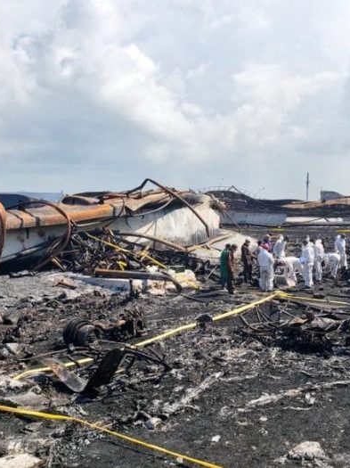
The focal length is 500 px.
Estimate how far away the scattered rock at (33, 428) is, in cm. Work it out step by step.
Edges: (21, 430), (42, 425)
Actual span ≈ 26.0 cm
Apparent span = sqrt((42 - 21)^2 + (430 - 425)^2) = 22 px
Depth = focal length * actual span / apparent span = 500 * 26.0 / 22 = 590.9 cm
